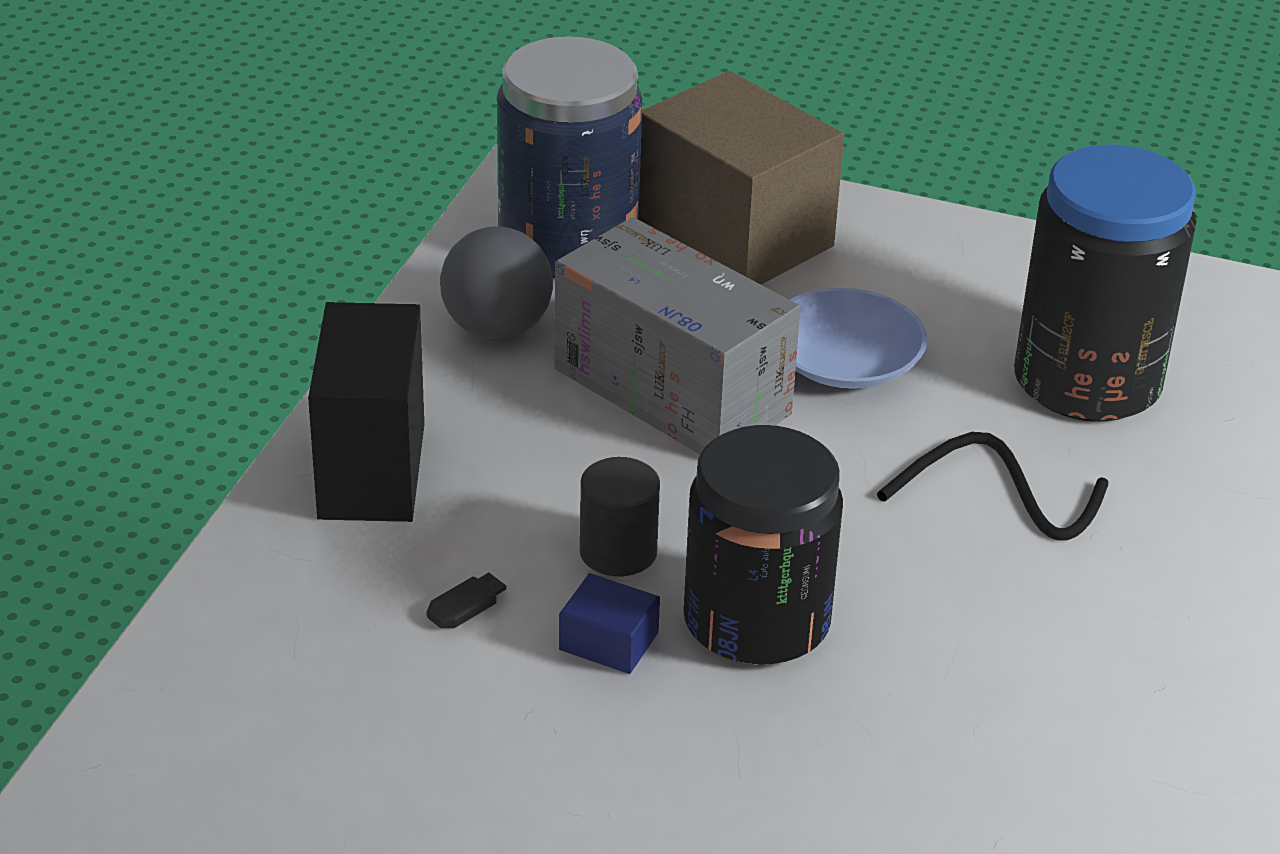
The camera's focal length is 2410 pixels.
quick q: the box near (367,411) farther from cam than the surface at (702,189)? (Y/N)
N.
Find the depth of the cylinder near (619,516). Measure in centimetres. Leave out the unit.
125
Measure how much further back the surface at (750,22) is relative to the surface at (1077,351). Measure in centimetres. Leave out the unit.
216
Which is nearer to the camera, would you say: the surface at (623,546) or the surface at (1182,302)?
surface at (623,546)
